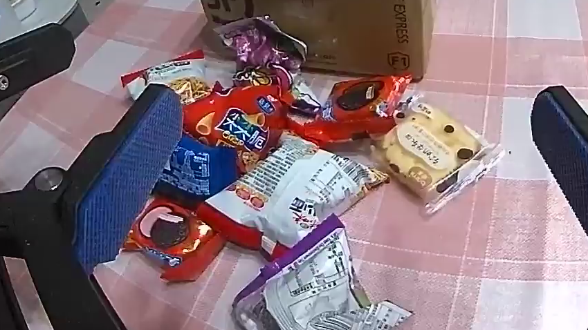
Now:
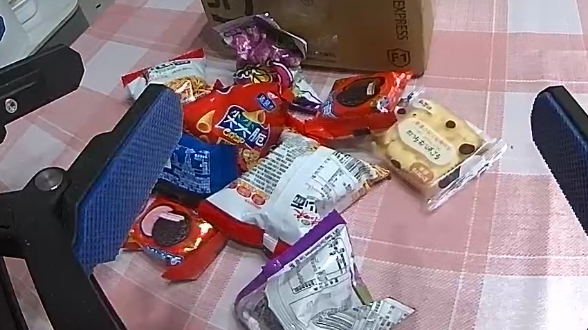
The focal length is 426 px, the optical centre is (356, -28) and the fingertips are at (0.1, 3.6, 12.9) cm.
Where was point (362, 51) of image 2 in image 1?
[362, 54]
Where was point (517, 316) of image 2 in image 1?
[515, 320]
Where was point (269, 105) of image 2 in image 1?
[268, 108]
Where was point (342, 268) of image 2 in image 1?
[340, 272]
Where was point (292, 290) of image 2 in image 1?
[290, 293]
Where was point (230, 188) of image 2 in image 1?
[229, 191]
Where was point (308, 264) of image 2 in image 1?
[307, 267]
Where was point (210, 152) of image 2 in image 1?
[209, 154]
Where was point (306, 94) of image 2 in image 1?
[305, 96]
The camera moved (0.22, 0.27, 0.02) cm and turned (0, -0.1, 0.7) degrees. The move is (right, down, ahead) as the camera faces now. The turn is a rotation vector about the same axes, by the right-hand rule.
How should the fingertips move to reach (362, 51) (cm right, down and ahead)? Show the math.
Match in image 1: (362, 54)
Lens distortion: small
With the camera's turn undone = (362, 54) rotated by (0, 0.1, -0.7) degrees = (364, 54)
Disparity in y = 54 − 51 = 3 px, too small to triangulate
Depth by eye ≈ 38.2 cm
Right of the camera = (x − centre x) × depth / focal length = (362 − 356) × 38.2 / 426 = 0.5 cm
Down from the camera = (y − centre y) × depth / focal length = (51 − (-28)) × 38.2 / 426 = 7.1 cm
Offset = (right, down, depth) − fingertips = (0.5, 7.1, 38.2) − (0.1, 3.6, 12.9) = (0.4, 3.5, 25.3) cm
If I closed now, would that point be between the fingertips? no
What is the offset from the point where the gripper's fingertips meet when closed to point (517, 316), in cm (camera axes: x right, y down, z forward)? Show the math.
Match in image 1: (515, 320)
Lens distortion: too large to triangulate
Depth by eye ≈ 18.5 cm
Right of the camera ≈ 10.0 cm
Down from the camera ≈ 21.5 cm
Offset = (right, down, depth) − fingertips = (10.0, 21.5, 18.5) − (0.1, 3.6, 12.9) = (9.9, 17.9, 5.6) cm
If I closed now, would that point be between the fingertips? no
